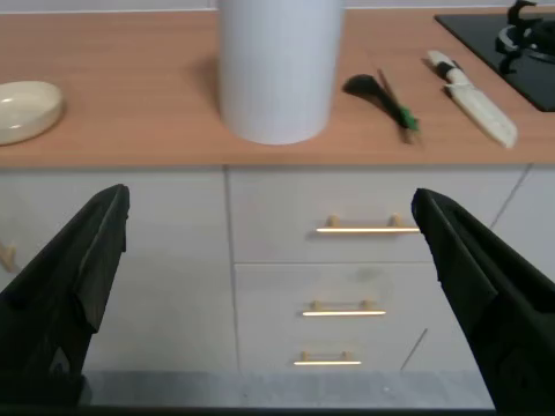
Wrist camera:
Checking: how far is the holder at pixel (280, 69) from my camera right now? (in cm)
35.4
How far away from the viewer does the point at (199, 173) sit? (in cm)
42.9
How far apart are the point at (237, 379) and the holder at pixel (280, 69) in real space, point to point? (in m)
0.796
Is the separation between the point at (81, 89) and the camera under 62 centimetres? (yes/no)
yes
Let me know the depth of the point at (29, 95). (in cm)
44.9
